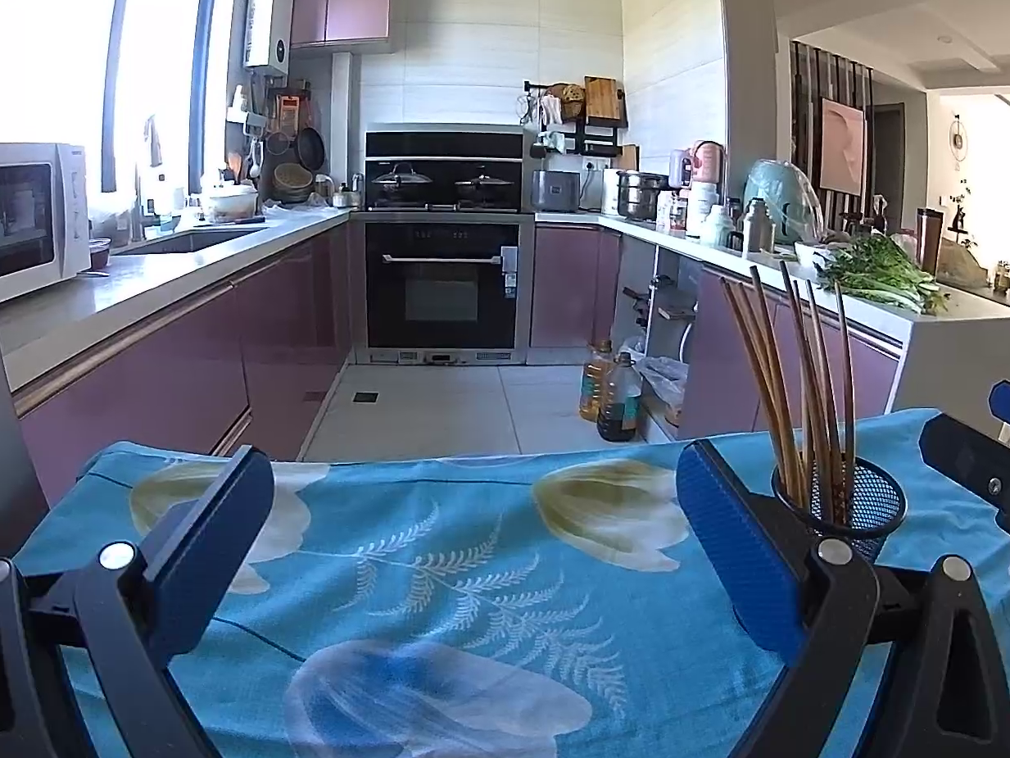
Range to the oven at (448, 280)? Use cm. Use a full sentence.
Measured from the camera, the oven at (448, 280) is 249.9 cm away.
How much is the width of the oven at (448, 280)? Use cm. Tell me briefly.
The oven at (448, 280) measures 83.1 cm across.
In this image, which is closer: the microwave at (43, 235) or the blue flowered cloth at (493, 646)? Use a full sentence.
Weighing the microwave at (43, 235) against the blue flowered cloth at (493, 646) for camera distance, the nearer is the blue flowered cloth.
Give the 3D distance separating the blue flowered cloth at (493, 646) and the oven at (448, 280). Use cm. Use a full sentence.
The Euclidean distance from the blue flowered cloth at (493, 646) to the oven at (448, 280) measures 229.0 cm.
